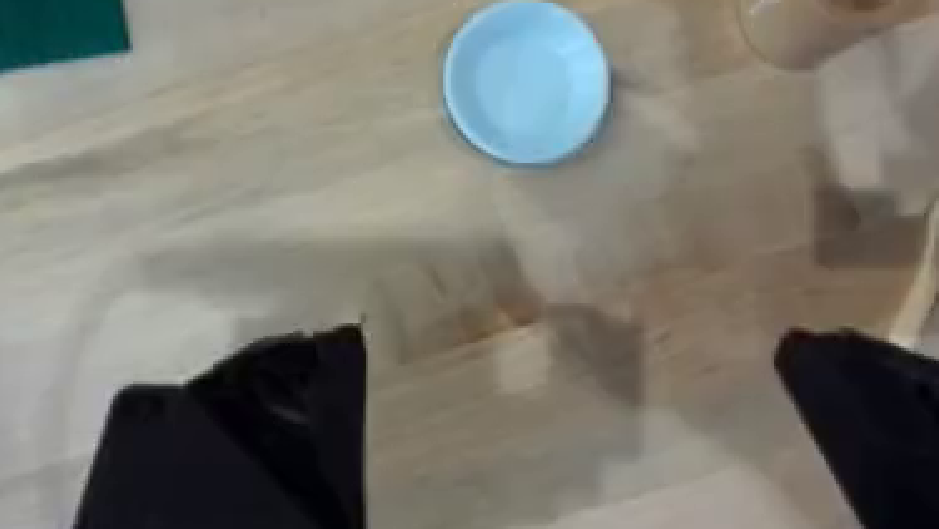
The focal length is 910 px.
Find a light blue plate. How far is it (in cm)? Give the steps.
Pixel: (527, 58)
Edge pixels: (444, 81), (609, 81)
Size in pixels = 609 - 444 = 165 px
Real size ≈ 7.9 cm
Distance = focal length * real size / size in pixels = 910 * 7.9 / 165 = 43.6 cm
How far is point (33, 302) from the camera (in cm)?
42.7
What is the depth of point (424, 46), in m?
0.44
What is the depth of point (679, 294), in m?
0.44
